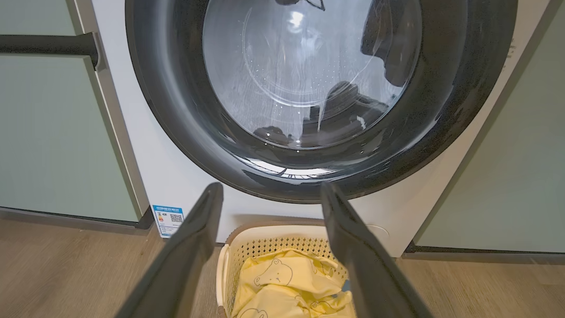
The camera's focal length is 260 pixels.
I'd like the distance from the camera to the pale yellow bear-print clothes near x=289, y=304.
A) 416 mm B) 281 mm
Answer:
A
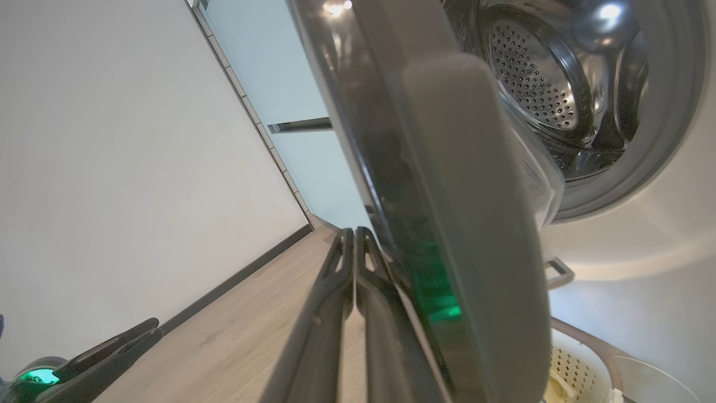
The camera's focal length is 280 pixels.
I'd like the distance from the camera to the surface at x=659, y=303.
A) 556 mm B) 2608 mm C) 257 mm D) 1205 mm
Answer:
C
